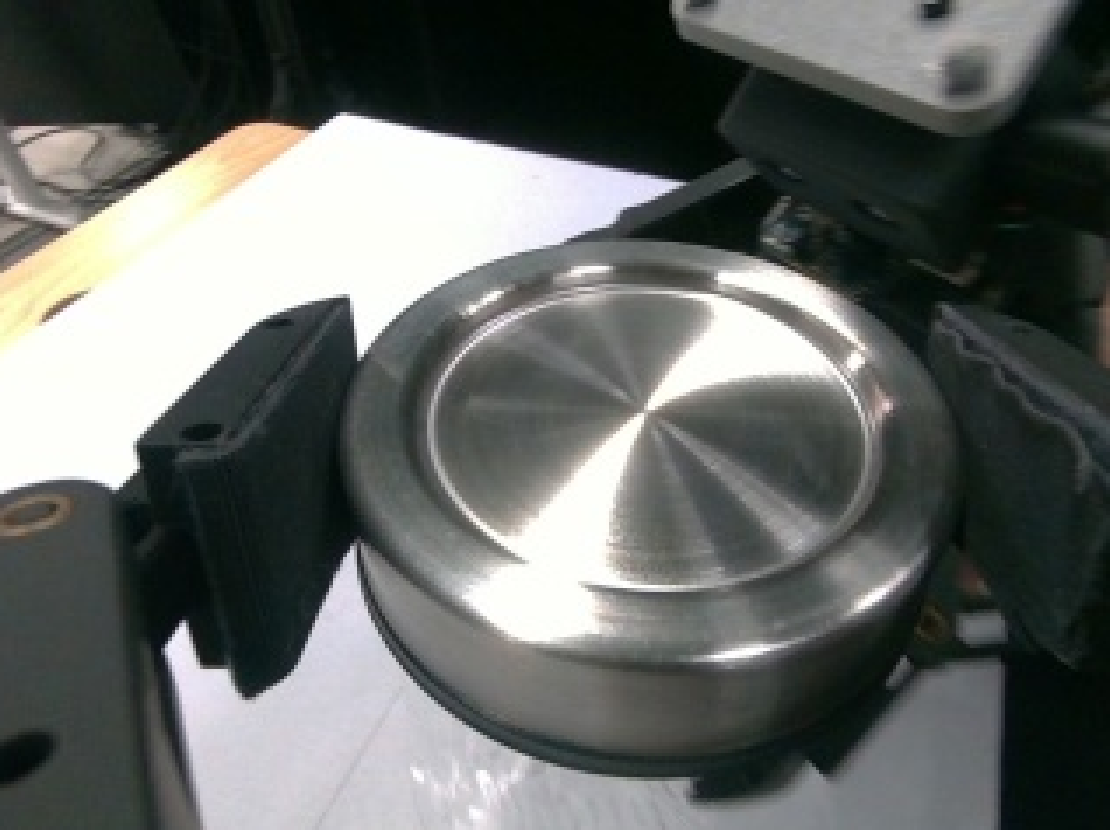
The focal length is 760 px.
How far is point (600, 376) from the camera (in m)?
0.102
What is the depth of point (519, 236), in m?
0.481
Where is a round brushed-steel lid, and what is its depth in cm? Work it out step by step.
Position in the image: (646, 446)
Edges: (351, 502), (954, 502)
Size in the image = 954 - 351 = 603 px
Actual size ~ 6.9 cm
Distance = focal length * actual size / size in the image = 760 * 6.9 / 603 = 8.7 cm
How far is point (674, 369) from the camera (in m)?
0.102
